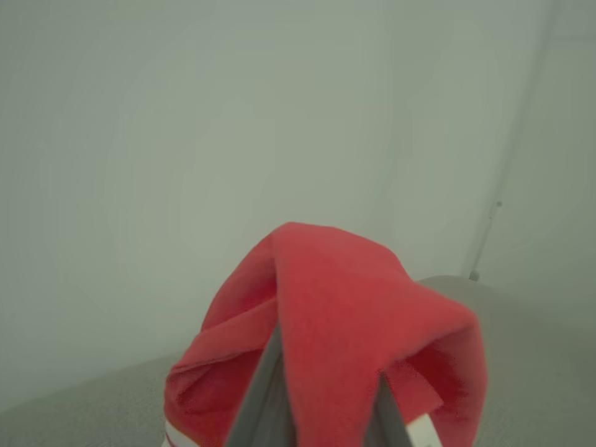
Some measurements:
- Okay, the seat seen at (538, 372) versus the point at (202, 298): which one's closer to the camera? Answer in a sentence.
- The seat seen at (538, 372) is closest.
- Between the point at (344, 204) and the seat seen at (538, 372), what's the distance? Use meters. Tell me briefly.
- Just about 0.485 m.
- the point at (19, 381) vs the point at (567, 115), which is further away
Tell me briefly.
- Probably the point at (567, 115).
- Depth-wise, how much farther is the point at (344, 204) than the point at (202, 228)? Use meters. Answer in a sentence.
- It's 0.203 m farther away.
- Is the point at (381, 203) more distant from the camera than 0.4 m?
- Yes.
